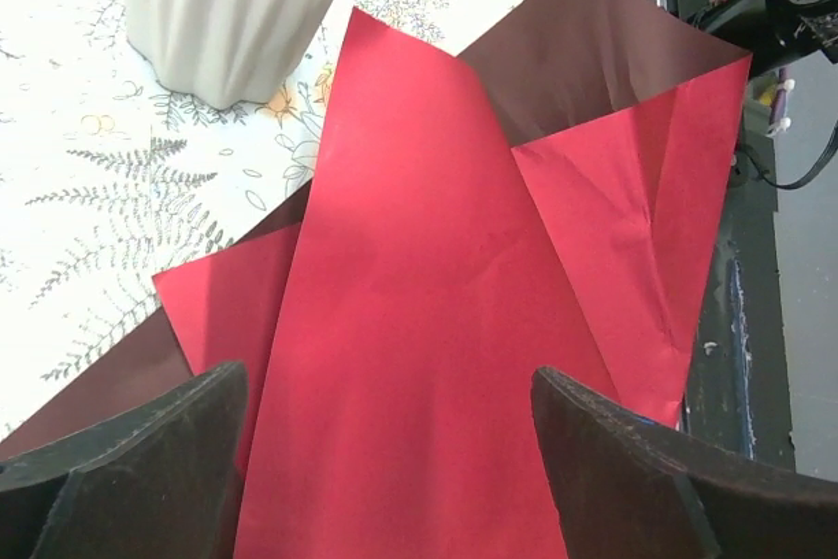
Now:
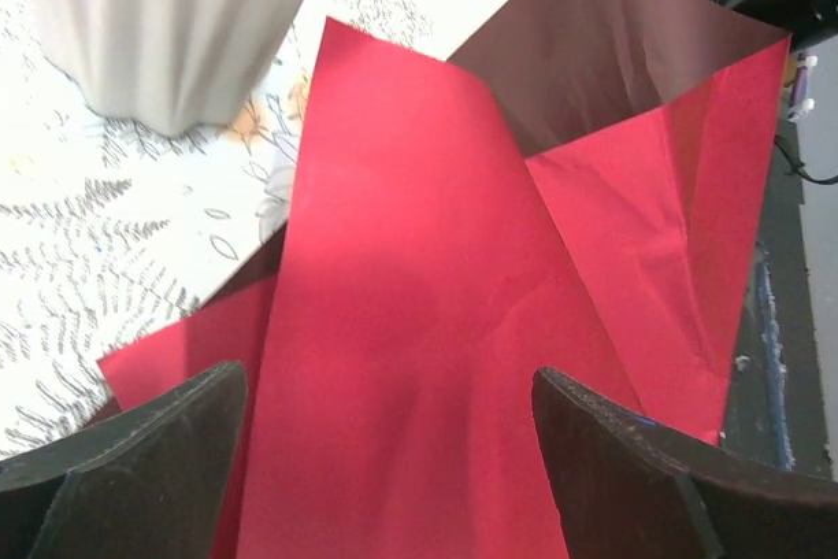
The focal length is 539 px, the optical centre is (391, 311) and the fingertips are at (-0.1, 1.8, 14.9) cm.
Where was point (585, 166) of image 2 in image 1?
[562, 157]
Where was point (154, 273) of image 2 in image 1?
[200, 215]
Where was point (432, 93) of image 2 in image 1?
[435, 80]
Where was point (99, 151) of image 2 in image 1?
[163, 116]
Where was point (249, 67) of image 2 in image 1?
[285, 58]
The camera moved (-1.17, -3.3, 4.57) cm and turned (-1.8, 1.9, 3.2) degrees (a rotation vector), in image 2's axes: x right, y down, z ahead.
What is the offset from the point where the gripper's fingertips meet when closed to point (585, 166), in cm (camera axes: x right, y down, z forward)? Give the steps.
Match in image 1: (562, 157)
Lens distortion: small
Corrected for the turn = (562, 157) rotated by (1.8, -1.9, -3.2) degrees = (535, 131)
Shift in x = 535 − 585 = -50 px
Pixels from centre = 535 − 391 = 144 px
Depth = (focal length × move right − pixels from centre × move ahead) / shift = (539 × (-1.17) − 144 × 4.57) / (-50) = (-630.63 − 658.08) / (-50) = -1288.71 / (-50) = 25.8 cm
Right of the camera = (x − centre x) × depth / focal length = (585 − 391) × 25.8 / 539 = 9.3 cm
Down from the camera = (y − centre y) × depth / focal length = (166 − 311) × 25.8 / 539 = -6.9 cm
From the fingertips = (right, down, depth) − fingertips = (9.3, -6.9, 25.8) − (-0.1, 1.8, 14.9) = (9.4, -8.7, 10.9) cm
Would the fingertips close on that exact spot? no
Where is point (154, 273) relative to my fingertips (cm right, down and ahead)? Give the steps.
Match in image 1: (200, 215)
Lens distortion: small
Corrected for the turn = (200, 215) rotated by (1.8, -1.9, -3.2) degrees = (173, 208)
Shift in y = 208 − 273 = -65 px
Pixels from centre = 208 − 311 = -103 px
Depth = (focal length × move down − pixels from centre × move ahead) / shift = (539 × (-3.3) − (-103) × 4.57) / (-65) = (-1778.7 − (-470.71)) / (-65) = -1307.99 / (-65) = 20.1 cm
Right of the camera = (x − centre x) × depth / focal length = (154 − 391) × 20.1 / 539 = -8.8 cm
Down from the camera = (y − centre y) × depth / focal length = (273 − 311) × 20.1 / 539 = -1.4 cm
From the fingertips = (right, down, depth) − fingertips = (-8.8, -1.4, 20.1) − (-0.1, 1.8, 14.9) = (-8.7, -3.2, 5.2) cm
Would the fingertips close on that exact spot? no
